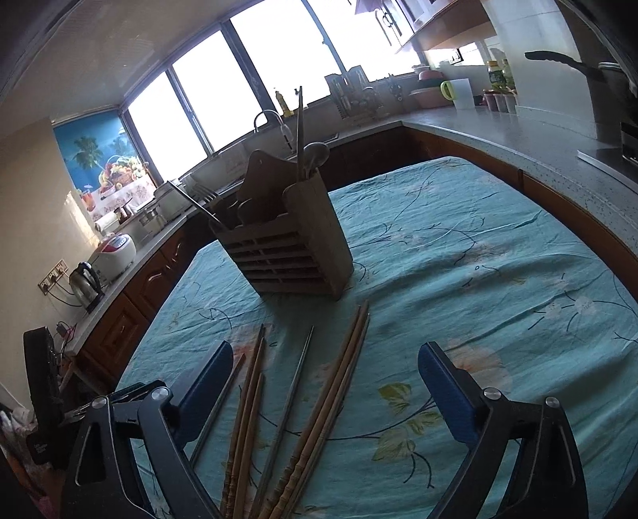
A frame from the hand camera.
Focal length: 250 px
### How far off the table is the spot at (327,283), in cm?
2.4cm

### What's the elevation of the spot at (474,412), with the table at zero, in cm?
9.9cm

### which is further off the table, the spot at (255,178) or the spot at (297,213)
the spot at (255,178)

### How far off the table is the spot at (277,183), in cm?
13.3cm

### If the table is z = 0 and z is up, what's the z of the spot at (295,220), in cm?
10.5cm

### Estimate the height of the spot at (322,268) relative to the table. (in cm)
4.4cm

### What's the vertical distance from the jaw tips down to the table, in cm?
8.5cm

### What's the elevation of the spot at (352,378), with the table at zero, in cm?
0.0cm

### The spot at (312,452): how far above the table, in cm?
0.0cm

